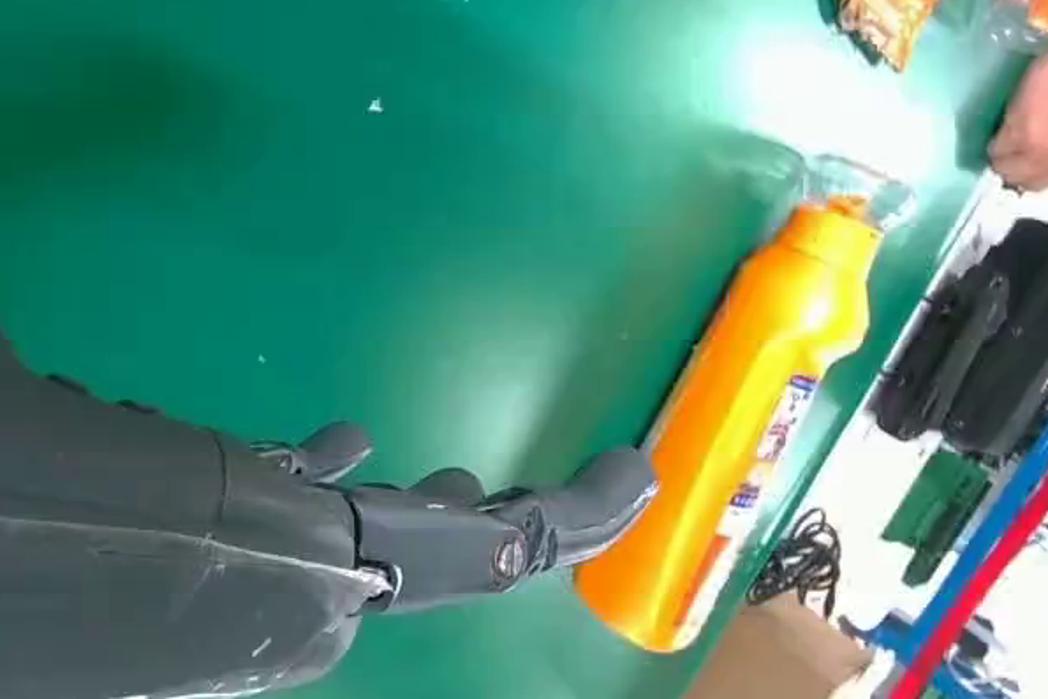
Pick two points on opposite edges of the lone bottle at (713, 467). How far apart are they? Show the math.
Physical span: about 28.4 cm
Endpoints: (623, 638), (860, 194)
Span in pixels = sqrt((860 - 623)^2 + (638 - 194)^2) = 503 px
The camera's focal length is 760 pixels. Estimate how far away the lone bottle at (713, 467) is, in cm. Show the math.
Depth = focal length * physical span / span in pixels = 760 * 28.4 / 503 = 42.9 cm
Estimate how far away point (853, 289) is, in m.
0.414
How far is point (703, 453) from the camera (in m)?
0.423
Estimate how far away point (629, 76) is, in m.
0.321
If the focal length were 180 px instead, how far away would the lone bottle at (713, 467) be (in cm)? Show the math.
Depth = focal length * physical span / span in pixels = 180 * 28.4 / 503 = 10.2 cm
